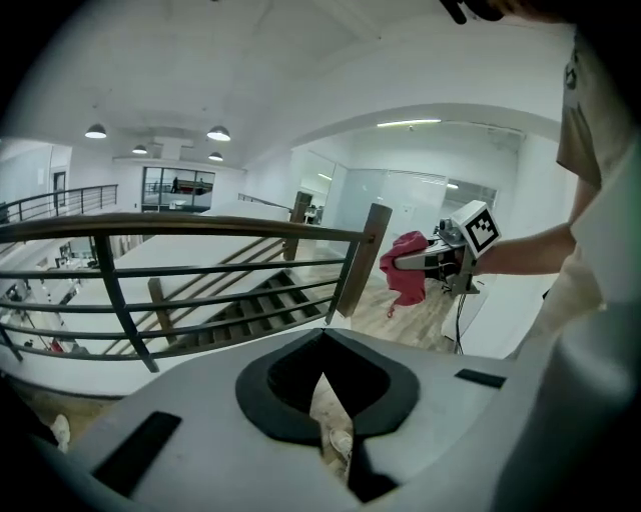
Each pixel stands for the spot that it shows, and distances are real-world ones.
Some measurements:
From point (205, 203) to point (359, 186) it is 7.20 m.
In this image, the depth of point (203, 262) is roughly 1.80 m.
The z-distance from the camera to point (205, 203) is 6.19 m.
Relative to the camera, point (257, 302) sits at a depth of 2.15 m.
The depth offset of point (234, 180) relative to point (359, 186) is 2.68 m.
